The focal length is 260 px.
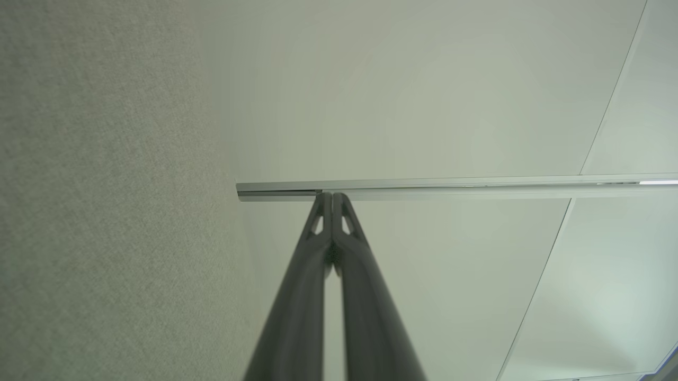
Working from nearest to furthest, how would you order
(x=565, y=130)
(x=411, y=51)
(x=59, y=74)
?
(x=59, y=74)
(x=411, y=51)
(x=565, y=130)

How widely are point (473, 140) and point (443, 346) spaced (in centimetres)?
75.8

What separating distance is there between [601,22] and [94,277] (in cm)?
92.1

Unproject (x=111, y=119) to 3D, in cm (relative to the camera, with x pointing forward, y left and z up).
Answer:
(18.2, 16.3, 4.4)

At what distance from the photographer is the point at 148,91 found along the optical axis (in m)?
0.219

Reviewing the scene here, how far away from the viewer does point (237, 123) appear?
67.0 cm

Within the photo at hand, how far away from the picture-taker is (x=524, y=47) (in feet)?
1.851

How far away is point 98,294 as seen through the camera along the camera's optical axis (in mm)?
165

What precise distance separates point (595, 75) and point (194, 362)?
93.0cm

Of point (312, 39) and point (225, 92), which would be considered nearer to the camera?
point (312, 39)

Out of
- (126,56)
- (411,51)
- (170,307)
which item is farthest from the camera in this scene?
(411,51)

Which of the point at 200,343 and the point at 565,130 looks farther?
the point at 565,130

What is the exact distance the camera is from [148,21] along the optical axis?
0.223 meters

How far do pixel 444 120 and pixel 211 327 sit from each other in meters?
0.616

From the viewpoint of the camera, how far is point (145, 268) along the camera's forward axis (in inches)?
8.15

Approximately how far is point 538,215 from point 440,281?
1.112ft

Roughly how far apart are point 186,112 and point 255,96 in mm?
392

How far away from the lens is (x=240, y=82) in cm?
62.9

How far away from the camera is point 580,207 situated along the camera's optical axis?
69.7 cm

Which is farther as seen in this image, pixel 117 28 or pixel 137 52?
pixel 137 52

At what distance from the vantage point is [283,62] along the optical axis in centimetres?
61.0

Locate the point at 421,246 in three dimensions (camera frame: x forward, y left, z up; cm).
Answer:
(76.3, -24.8, -19.4)

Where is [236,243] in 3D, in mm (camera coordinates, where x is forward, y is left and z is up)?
(396, 155, -96)
